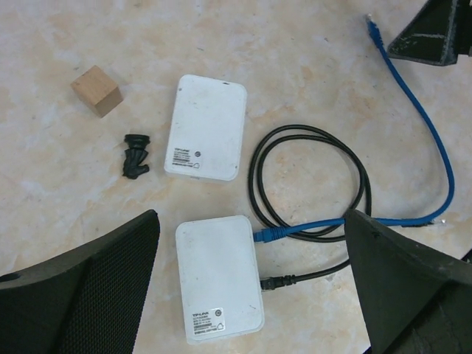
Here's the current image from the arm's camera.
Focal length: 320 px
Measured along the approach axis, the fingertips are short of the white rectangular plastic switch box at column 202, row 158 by 128 millimeters.
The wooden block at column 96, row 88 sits 223 millimeters from the gripper's fingertips.
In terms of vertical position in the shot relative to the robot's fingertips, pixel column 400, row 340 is further down.
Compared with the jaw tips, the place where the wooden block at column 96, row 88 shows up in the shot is higher.
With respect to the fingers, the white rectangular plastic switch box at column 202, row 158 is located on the left.
